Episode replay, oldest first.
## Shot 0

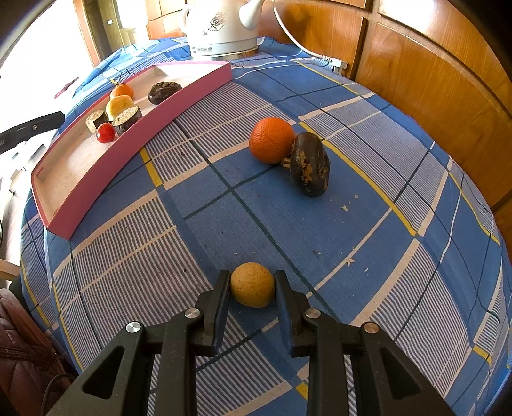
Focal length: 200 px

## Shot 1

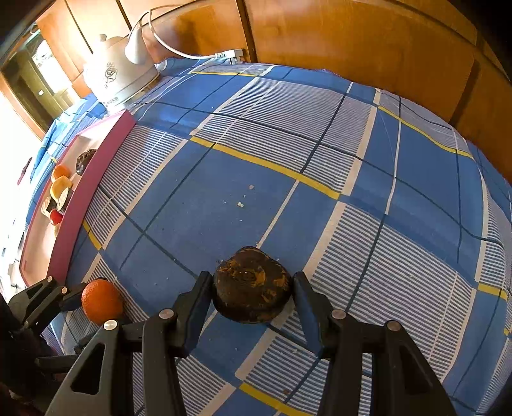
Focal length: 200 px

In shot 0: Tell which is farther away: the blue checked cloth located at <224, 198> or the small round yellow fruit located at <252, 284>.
the blue checked cloth
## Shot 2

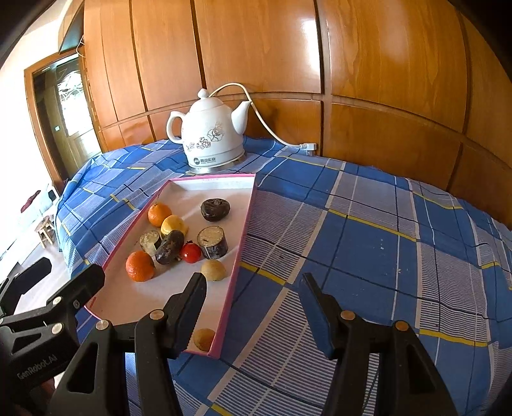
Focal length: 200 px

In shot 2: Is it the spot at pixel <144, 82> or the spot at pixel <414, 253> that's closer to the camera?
the spot at pixel <414, 253>
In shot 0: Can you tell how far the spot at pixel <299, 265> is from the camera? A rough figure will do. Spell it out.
one hundred twenty-seven millimetres
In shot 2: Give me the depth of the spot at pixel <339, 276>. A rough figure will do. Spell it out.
two hundred sixteen millimetres
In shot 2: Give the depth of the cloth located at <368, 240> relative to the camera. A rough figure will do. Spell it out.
two hundred fifty-two millimetres
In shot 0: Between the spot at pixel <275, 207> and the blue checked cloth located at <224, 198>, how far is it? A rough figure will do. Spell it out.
thirty-nine millimetres
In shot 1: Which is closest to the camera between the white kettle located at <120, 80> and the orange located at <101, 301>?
the orange
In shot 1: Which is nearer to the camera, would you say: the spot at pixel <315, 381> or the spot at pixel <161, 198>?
the spot at pixel <315, 381>
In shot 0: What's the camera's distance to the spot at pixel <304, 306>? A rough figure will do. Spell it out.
eighty-eight millimetres
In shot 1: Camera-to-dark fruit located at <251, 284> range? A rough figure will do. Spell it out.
one hundred five millimetres
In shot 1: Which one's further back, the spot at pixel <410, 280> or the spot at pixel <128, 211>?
the spot at pixel <128, 211>
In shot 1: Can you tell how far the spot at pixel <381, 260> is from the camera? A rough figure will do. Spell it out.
one hundred nineteen millimetres
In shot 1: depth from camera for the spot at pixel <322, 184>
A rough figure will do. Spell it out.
one hundred fifty-one millimetres
